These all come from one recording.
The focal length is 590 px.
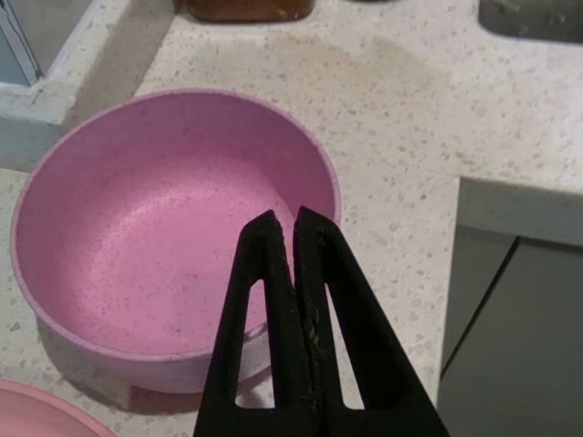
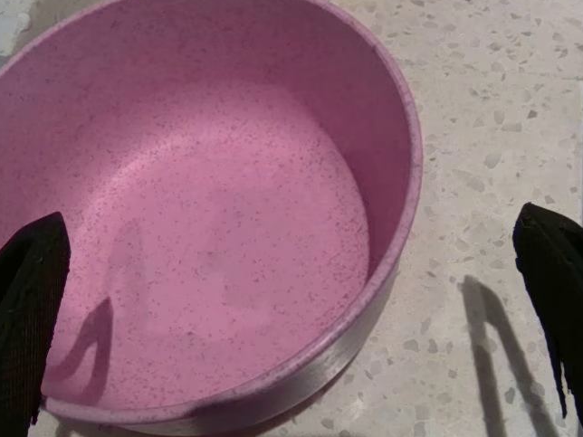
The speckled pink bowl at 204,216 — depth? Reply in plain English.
Its depth is about 0.188 metres.
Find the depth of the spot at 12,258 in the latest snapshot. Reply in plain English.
It's 0.100 metres away.
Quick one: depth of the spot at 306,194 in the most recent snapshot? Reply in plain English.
0.187 metres from the camera.
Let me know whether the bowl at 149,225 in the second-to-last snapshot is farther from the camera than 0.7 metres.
nope
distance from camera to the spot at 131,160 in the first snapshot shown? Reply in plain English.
Depth: 0.259 metres.
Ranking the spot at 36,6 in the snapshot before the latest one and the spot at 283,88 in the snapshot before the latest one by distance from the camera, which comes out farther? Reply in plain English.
It would be the spot at 283,88 in the snapshot before the latest one.
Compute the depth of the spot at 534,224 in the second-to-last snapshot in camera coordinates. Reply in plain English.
Approximately 0.301 metres.
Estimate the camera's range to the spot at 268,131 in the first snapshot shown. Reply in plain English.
The depth is 0.247 metres.
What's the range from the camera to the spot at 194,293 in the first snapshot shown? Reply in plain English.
Estimated at 0.248 metres.
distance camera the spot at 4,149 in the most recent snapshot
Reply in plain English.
Close to 0.162 metres.
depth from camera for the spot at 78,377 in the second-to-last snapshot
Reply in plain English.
Its depth is about 0.233 metres.
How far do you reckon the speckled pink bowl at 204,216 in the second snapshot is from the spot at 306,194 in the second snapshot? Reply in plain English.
About 0.033 metres.
